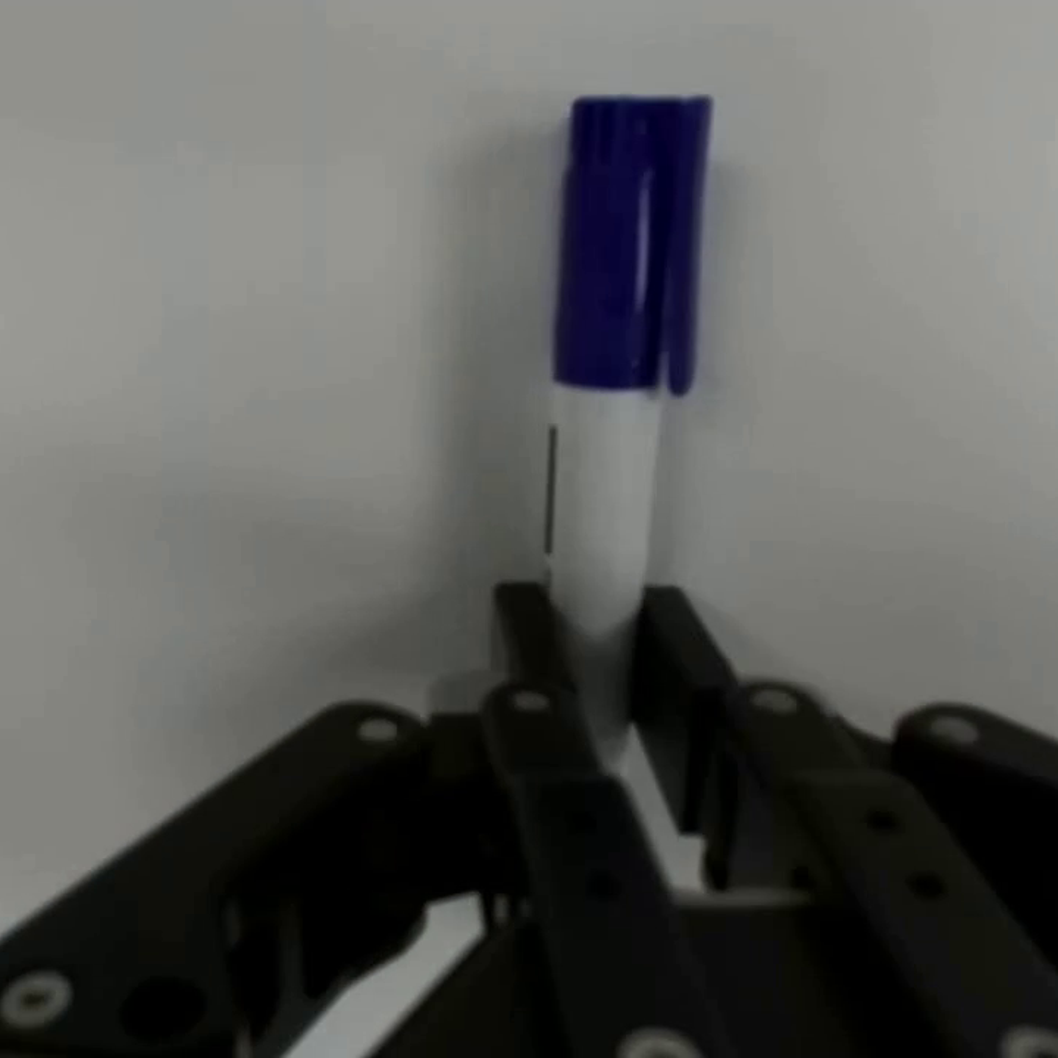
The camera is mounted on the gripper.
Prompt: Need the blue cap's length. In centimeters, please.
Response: 3.7 cm

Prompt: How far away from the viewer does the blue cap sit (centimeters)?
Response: 13.8 cm

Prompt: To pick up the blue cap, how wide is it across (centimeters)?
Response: 1.8 cm

